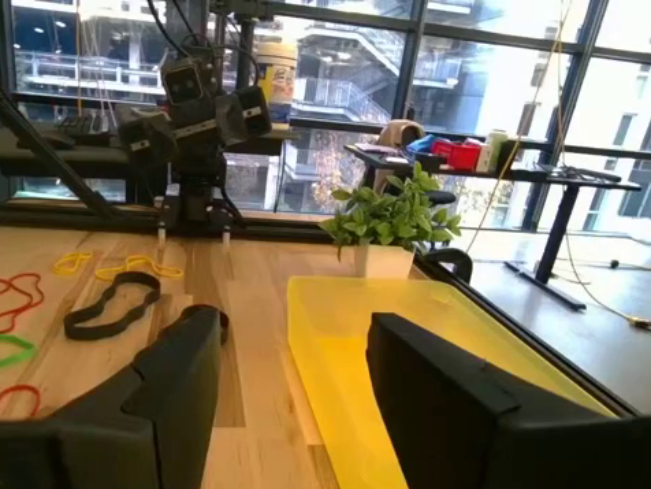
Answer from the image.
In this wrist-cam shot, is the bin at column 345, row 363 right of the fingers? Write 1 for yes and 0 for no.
1
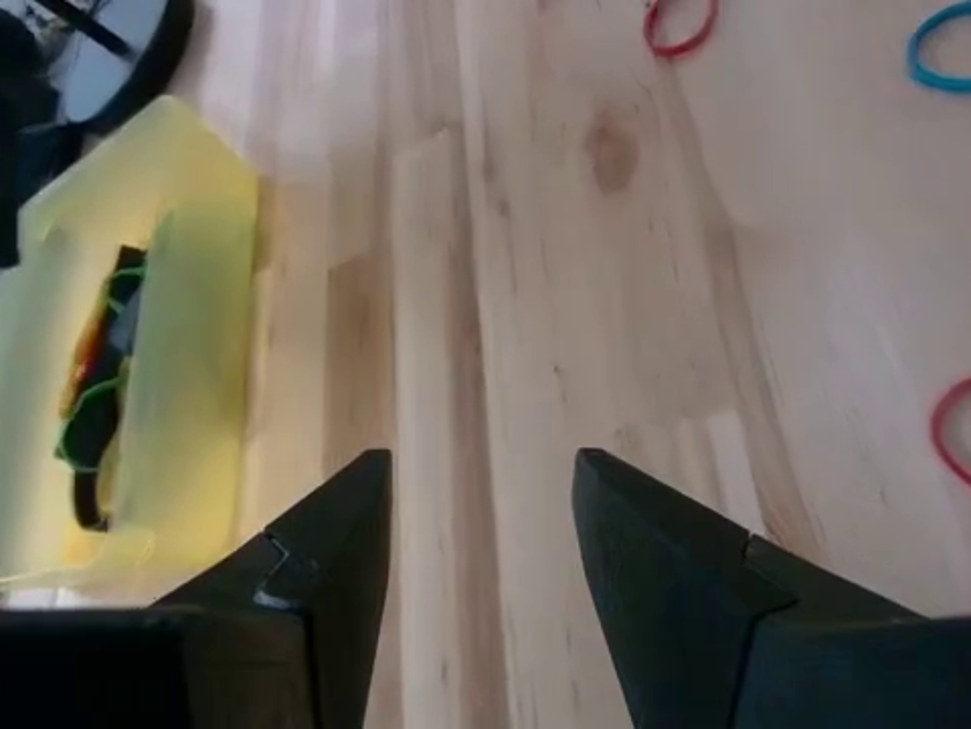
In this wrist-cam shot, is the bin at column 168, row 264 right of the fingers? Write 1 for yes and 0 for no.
0
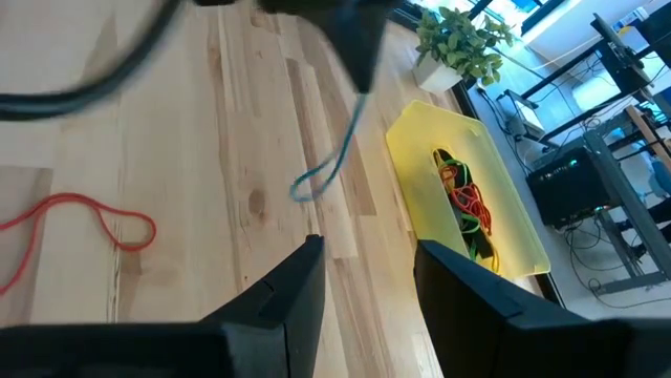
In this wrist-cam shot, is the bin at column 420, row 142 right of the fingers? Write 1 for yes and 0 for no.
1
